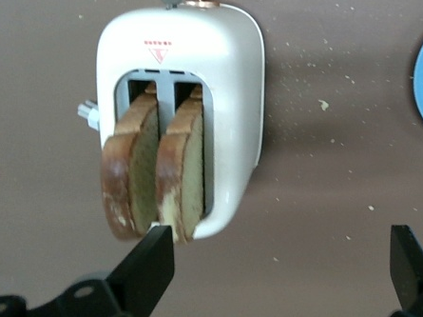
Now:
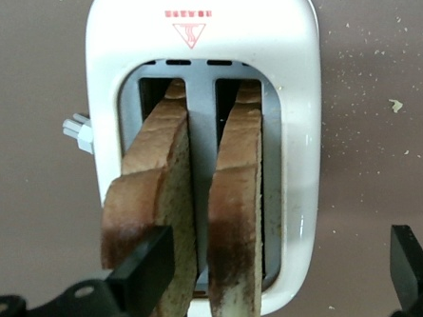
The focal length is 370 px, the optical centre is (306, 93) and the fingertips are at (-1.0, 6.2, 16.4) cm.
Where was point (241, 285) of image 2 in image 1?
[172, 193]
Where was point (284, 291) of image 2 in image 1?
[217, 220]
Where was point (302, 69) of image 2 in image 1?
[227, 77]
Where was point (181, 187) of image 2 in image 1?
[150, 146]
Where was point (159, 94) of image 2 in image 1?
[141, 90]
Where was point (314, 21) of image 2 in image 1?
[240, 46]
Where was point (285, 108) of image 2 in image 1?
[216, 102]
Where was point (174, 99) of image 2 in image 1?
[150, 93]
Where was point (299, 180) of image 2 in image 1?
[226, 147]
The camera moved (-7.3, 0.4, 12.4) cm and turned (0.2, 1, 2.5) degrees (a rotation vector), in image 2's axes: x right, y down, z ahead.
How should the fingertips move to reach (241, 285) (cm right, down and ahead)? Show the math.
Match in image 1: (172, 193)
Lens distortion: small
Corrected for the turn = (172, 193) rotated by (-0.2, -1, -2.5) degrees = (169, 201)
Disparity in y = 201 - 285 = -84 px
Pixels from centre = 201 - 93 = 108 px
Depth = (focal length * move down - pixels from centre * move ahead) / disparity = (370 * 0.4 - 108 * 12.4) / (-84) = (148 - 1339.2) / (-84) = -1191.2 / (-84) = 14.2 cm
Right of the camera = (x - centre x) * depth / focal length = (241 - 306) * 14.2 / 370 = -2.5 cm
Down from the camera = (y - centre y) * depth / focal length = (285 - 93) * 14.2 / 370 = 7.4 cm
Offset = (right, down, depth) - fingertips = (-2.5, 7.4, 14.2) - (-1.0, 6.2, 16.4) = (-1.5, 1.2, -2.2) cm
Is that point where the fingertips would close? yes
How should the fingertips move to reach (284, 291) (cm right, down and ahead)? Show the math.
Match in image 1: (217, 220)
Lens distortion: small
Corrected for the turn = (217, 220) rotated by (-0.2, -1, -2.5) degrees = (216, 226)
Disparity in x = 216 - 284 = -68 px
Pixels from centre = 216 - 306 = -90 px
Depth = (focal length * move right - pixels from centre * move ahead) / disparity = (370 * (-7.3) - (-90) * 12.4) / (-68) = (-2701 - (-1116)) / (-68) = -1585 / (-68) = 23.3 cm
Right of the camera = (x - centre x) * depth / focal length = (284 - 306) * 23.3 / 370 = -1.4 cm
Down from the camera = (y - centre y) * depth / focal length = (291 - 93) * 23.3 / 370 = 12.5 cm
Offset = (right, down, depth) - fingertips = (-1.4, 12.5, 23.3) - (-1.0, 6.2, 16.4) = (-0.4, 6.3, 6.9) cm
Is that point where the fingertips would close? no
